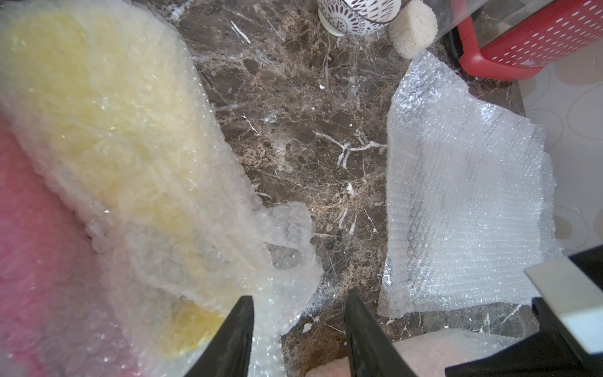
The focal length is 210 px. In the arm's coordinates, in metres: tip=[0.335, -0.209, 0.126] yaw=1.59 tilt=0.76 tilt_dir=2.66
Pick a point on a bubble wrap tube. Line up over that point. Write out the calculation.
Bubble wrap tube: at (103, 97)
Spot straight below the gripper: (247, 266)
Offset right in the picture ≈ -0.087 m
Offset up in the picture ≈ 0.090 m
Picture right, in the arm's axes = (cos(yaw), sin(yaw)) = (cos(1.59), sin(1.59)) = (-0.019, 1.000)
Picture up, in the arm's axes = (-sin(yaw), cos(yaw)) = (-1.000, -0.019)
Move = offset right × picture right + offset up × picture up = -0.087 × (-0.019, 1.000) + 0.090 × (-1.000, -0.019) = (-0.088, -0.089) m
New position = tip + move = (0.335, -0.209) + (-0.088, -0.089) = (0.247, -0.298) m
Distance to move = √((-0.088)² + (-0.089)²) = 0.125 m
Lined up already (within 0.02 m)? 0.125 ≥ 0.02, so no
